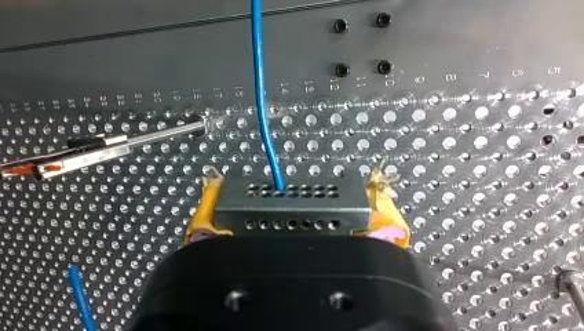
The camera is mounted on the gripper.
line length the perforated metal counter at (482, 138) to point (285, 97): 15 cm
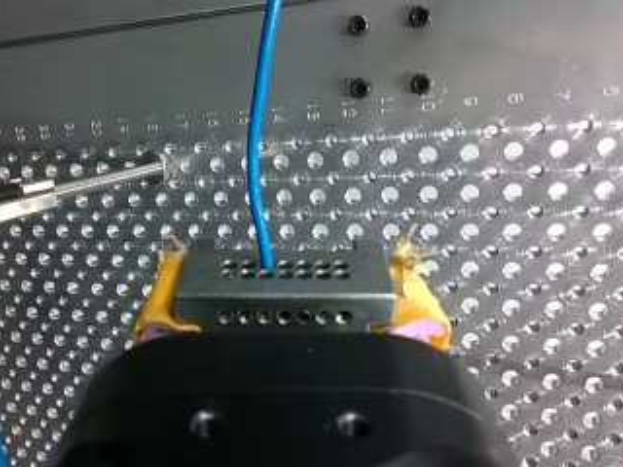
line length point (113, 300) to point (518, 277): 25 cm
